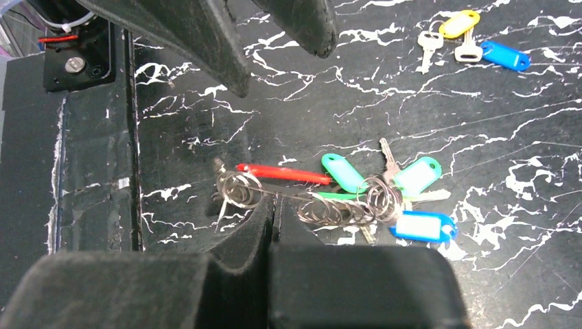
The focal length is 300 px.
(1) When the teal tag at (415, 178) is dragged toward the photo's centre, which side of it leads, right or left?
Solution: left
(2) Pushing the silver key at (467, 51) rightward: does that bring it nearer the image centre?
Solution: no
